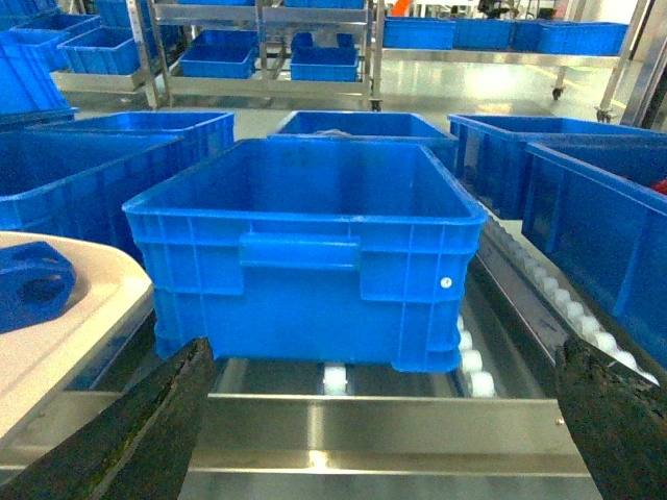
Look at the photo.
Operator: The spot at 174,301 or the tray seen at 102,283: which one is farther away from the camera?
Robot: spot at 174,301
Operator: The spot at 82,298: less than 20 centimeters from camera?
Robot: no
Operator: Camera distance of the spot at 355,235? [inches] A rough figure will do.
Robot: 14
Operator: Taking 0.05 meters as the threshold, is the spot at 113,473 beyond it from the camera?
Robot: yes
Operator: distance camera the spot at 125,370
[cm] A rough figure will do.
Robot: 40
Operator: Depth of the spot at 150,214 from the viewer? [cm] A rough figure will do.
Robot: 35
